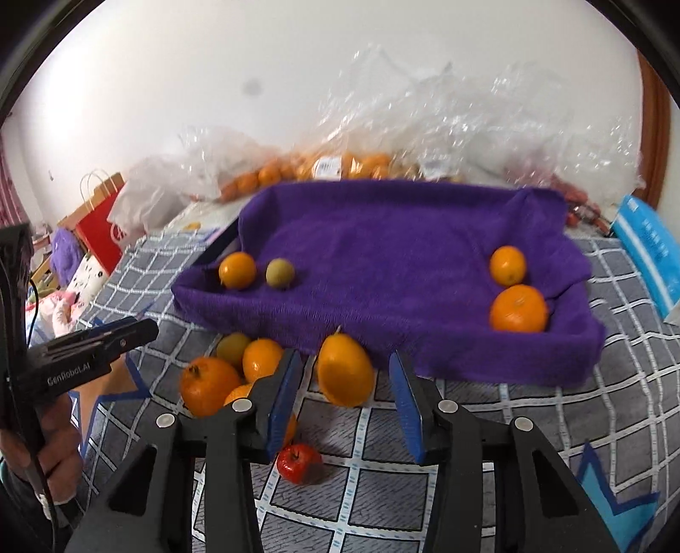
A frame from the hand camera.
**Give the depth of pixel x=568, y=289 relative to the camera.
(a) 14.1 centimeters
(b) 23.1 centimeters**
a

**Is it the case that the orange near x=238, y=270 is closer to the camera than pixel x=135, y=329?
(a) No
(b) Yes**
a

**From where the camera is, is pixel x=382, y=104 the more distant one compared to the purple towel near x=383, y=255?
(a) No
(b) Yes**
b

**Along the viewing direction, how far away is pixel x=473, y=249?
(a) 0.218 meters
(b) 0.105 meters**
a

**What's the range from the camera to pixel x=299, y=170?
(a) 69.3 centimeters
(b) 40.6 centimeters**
b

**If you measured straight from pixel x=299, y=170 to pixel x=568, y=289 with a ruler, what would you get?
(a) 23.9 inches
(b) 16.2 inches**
b

